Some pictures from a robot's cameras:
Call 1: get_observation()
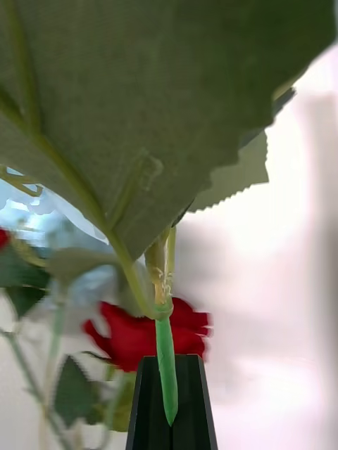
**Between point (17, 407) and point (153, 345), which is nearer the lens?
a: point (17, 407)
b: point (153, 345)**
b

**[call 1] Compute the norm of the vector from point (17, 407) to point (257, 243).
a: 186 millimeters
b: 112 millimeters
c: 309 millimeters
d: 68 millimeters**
c

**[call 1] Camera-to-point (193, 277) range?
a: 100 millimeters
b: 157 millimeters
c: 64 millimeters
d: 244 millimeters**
d

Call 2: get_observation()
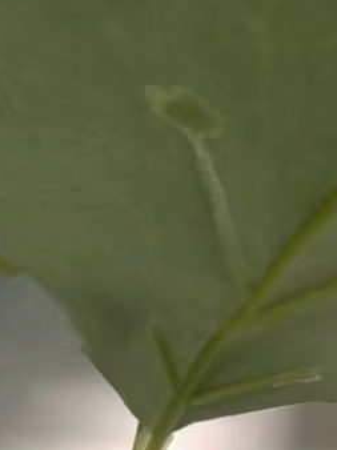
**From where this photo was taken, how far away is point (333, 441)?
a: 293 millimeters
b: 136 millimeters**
b

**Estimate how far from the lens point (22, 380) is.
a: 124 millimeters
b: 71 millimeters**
a

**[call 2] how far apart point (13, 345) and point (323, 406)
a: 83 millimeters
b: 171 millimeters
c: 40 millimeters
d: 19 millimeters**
a

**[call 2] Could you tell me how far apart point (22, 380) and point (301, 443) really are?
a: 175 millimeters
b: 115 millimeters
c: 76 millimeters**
c

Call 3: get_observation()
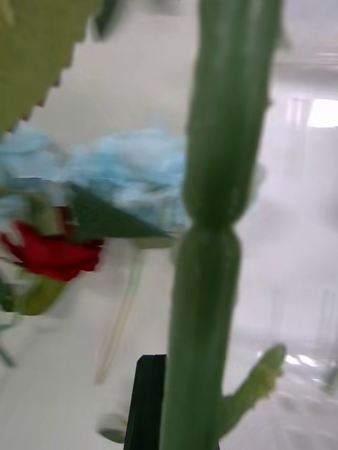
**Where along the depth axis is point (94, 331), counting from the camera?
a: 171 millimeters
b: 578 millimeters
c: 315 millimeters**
c

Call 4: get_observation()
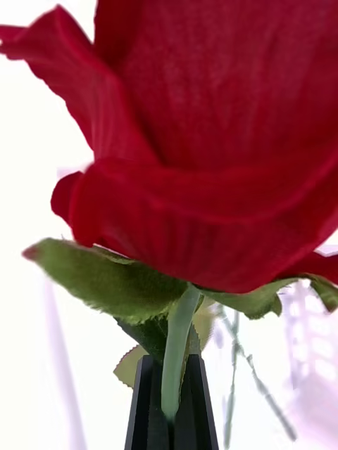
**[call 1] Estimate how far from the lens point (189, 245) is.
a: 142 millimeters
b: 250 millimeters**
b

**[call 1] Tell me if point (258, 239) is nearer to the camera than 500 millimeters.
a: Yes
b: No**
a

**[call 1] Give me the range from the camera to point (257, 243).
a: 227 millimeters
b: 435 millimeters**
a

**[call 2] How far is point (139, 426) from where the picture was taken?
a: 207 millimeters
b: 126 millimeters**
b

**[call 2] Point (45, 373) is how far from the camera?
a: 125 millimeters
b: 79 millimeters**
a

